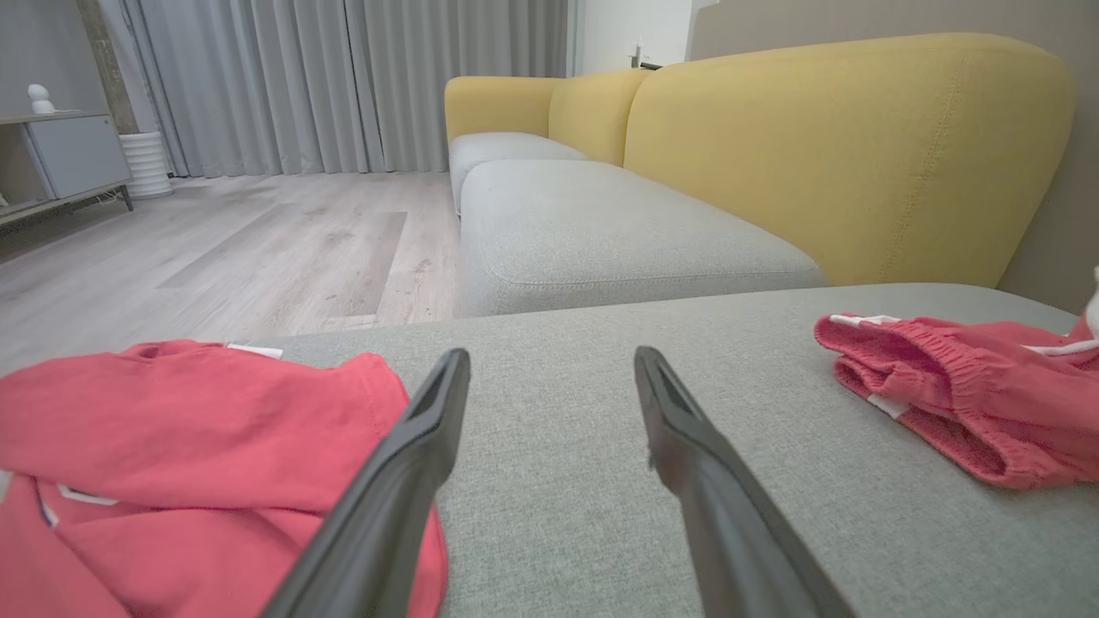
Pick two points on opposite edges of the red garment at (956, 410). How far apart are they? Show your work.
Actual size ≈ 7.7 cm
Endpoints: (955, 462), (958, 323)
Size in the image = √((958 − 955)² + (462 − 323)²) = 139 px
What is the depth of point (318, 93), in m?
2.94
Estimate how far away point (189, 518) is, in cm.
14.9
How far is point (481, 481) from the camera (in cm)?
20.7
